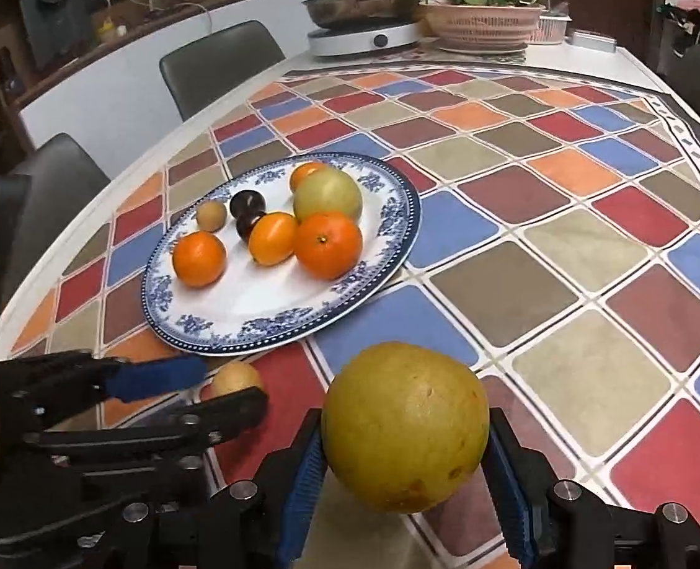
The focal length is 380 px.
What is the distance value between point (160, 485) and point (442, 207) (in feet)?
0.817

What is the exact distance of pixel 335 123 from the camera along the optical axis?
432mm

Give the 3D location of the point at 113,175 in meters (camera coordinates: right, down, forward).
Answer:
(-0.708, -0.329, 0.946)

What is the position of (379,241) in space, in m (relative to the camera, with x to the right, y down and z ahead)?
(0.018, -0.027, 0.242)

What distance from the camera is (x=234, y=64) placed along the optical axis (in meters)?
0.859

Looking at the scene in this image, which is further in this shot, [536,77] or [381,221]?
[536,77]

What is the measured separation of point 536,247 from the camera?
0.743 ft

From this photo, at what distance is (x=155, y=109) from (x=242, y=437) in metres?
1.208

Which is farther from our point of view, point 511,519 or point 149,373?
point 149,373

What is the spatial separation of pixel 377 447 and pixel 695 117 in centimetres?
65.8

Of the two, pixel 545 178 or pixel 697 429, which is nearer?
pixel 697 429

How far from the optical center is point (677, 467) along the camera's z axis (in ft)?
0.369

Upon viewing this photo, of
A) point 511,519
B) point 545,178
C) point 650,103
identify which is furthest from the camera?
point 650,103

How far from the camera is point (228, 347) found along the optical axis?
203mm

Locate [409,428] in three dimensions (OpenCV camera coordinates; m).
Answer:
(0.014, 0.035, 0.088)

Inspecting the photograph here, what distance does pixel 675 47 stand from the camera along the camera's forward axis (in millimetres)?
1090

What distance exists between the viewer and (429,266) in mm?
233

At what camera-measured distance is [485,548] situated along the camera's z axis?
11.8 cm

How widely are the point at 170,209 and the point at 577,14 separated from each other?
230.2 cm

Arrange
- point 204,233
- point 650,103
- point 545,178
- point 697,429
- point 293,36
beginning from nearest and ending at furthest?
point 697,429, point 204,233, point 545,178, point 650,103, point 293,36

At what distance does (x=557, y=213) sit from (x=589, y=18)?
221.2 centimetres

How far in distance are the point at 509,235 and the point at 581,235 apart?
0.053 meters

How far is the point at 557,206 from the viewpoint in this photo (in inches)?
9.96
